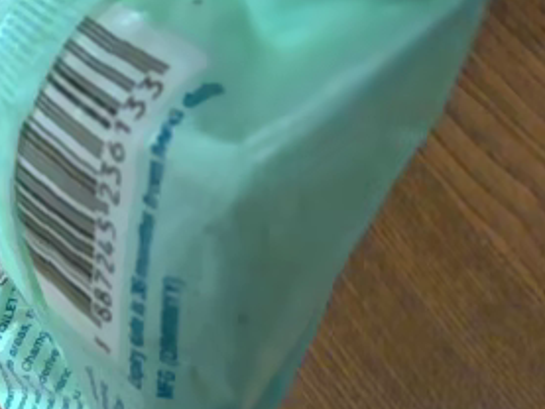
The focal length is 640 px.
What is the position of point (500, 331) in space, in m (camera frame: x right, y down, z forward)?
(0.065, 0.037, 0.196)

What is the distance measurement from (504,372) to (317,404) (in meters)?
0.05

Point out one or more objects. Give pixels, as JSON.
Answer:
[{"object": "pale green plastic packet", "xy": [195, 199]}]

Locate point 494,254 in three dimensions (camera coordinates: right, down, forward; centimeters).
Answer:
(6.4, 1.5, 19.8)

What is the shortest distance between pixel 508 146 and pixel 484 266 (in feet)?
0.12

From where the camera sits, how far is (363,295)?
20.0 cm

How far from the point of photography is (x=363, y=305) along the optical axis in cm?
19.9

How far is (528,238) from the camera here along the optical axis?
19.8 cm

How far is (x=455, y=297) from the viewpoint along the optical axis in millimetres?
198

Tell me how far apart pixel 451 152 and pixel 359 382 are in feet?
0.24

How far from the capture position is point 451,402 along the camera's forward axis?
0.639 ft

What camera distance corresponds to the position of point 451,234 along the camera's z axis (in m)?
0.20

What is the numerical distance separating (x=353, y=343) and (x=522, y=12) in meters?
0.11

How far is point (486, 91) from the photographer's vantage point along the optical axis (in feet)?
0.67

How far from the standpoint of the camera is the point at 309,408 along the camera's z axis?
0.647 ft
